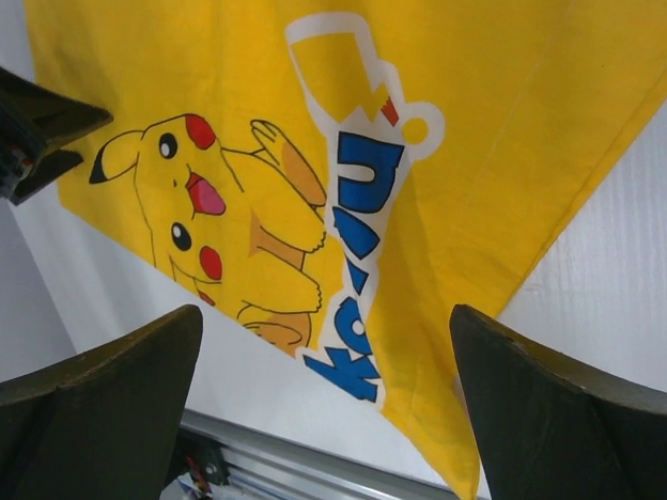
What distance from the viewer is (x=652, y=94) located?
174mm

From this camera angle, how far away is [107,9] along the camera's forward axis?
1.131ft

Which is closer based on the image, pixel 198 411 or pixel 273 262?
pixel 273 262

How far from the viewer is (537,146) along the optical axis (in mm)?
205

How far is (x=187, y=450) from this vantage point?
55.0cm

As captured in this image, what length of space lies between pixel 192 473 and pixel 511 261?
0.539 meters

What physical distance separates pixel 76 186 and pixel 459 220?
0.445 m

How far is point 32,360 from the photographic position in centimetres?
70.7

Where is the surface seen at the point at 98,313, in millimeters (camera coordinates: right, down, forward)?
(-327, 89, 580)

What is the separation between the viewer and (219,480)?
529mm

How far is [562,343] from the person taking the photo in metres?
0.234

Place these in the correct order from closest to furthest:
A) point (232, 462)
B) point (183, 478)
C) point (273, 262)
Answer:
point (273, 262) → point (232, 462) → point (183, 478)

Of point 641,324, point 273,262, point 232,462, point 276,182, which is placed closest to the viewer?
point 641,324

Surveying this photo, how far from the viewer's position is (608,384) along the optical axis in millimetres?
80

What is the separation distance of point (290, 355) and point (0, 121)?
0.300m

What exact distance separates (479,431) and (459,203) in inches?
5.66

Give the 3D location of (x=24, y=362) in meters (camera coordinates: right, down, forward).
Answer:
(-0.521, 0.190, 0.698)

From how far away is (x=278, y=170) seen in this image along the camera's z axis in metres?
0.304

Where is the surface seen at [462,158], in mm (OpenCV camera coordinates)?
(70, -50, 227)

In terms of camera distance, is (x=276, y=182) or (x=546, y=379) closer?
(x=546, y=379)

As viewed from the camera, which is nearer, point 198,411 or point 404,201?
point 404,201

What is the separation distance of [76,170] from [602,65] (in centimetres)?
49.9

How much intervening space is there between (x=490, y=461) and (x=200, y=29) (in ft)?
1.036
